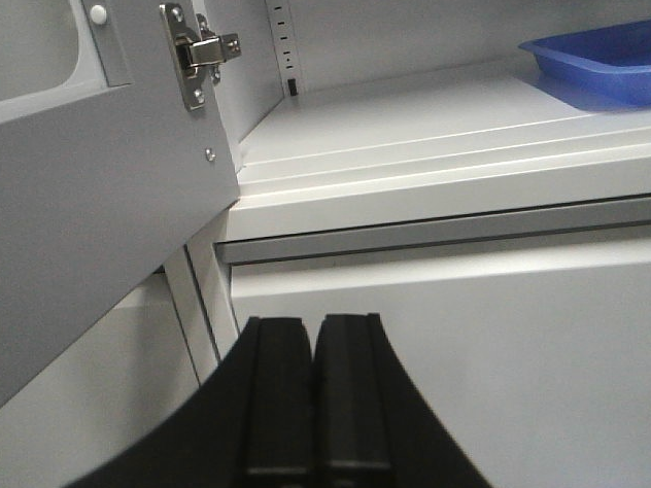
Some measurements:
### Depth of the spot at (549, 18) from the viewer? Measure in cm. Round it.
68 cm or so.

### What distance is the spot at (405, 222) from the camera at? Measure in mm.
Somewhere near 343 mm.

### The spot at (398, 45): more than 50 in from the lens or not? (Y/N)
N

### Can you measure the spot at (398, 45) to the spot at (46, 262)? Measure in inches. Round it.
About 24 in apart.

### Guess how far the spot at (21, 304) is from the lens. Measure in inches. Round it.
7 in, roughly.

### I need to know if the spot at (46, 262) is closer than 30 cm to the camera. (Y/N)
Y

